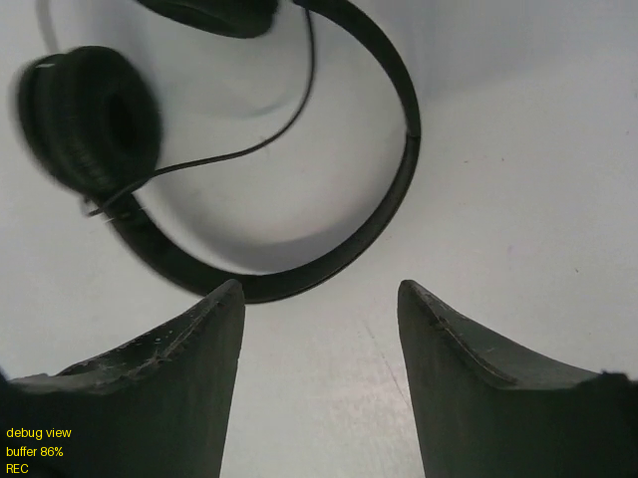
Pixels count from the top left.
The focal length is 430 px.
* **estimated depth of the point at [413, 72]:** 0.196 metres.
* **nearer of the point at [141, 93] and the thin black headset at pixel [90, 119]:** The thin black headset at pixel [90, 119].
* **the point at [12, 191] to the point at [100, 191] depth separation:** 0.083 metres.
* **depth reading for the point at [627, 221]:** 0.190 metres.
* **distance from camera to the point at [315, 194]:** 0.225 metres.
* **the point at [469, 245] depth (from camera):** 0.212 metres.
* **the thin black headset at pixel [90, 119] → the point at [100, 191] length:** 0.032 metres.
